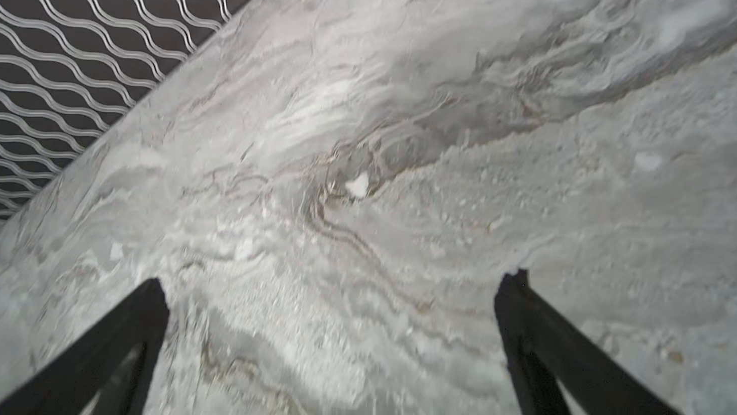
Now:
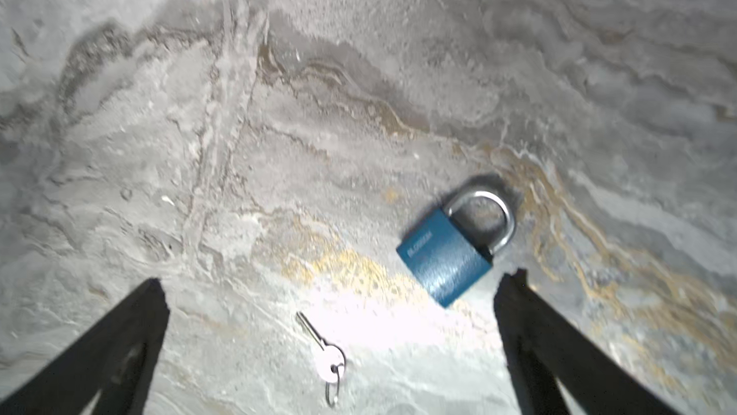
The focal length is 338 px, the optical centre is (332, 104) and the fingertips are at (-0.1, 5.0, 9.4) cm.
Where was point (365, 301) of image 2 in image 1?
out of view
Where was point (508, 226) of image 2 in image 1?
out of view
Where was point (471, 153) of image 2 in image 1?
out of view
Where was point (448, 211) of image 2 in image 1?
out of view
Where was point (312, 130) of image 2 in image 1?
out of view
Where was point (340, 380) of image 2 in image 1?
out of view
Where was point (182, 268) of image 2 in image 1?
out of view
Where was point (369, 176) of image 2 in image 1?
out of view
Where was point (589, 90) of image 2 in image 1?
[420, 358]
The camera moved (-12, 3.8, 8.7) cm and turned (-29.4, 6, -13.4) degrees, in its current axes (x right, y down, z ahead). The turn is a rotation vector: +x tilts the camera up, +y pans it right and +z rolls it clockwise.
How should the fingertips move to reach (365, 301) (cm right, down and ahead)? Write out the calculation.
Same point in image 1: out of view, so can't triangulate
Estimated depth ≈ 20.8 cm
Right of the camera ≈ 2.1 cm
Down from the camera ≈ 11.3 cm
Offset = (right, down, depth) − fingertips = (2.1, 11.3, 20.8) − (-0.1, 5.0, 9.4) = (2.2, 6.3, 11.4) cm
Would the fingertips close on that exact spot? no
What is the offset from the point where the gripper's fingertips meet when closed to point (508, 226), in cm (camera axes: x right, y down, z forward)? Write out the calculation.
Same point in image 1: out of view, so can't triangulate
Estimated depth ≈ 17.2 cm
Right of the camera ≈ 9.0 cm
Down from the camera ≈ 5.8 cm
Offset = (right, down, depth) − fingertips = (9.0, 5.8, 17.2) − (-0.1, 5.0, 9.4) = (9.1, 0.8, 7.8) cm
Would the fingertips close on that exact spot? no
